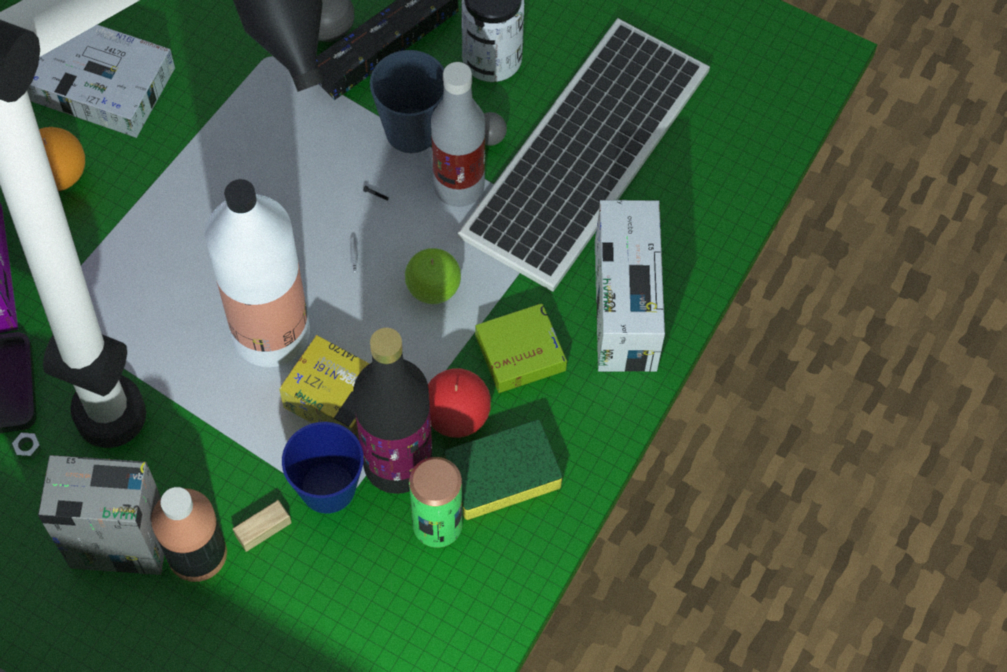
Could you work out the distance between the block near [262, 526] and the sponge near [505, 468] in m? Answer: 0.27
What's the z-distance of the bottle near [189, 534] from the camera in m? Answer: 1.86
Kindly provide the distance between the spot at [467, 20] and the bottle near [189, 534]. Give it in m. Answer: 0.69
What depth would a depth sensor at the camera report for the sponge near [505, 468] in m? Answer: 1.98
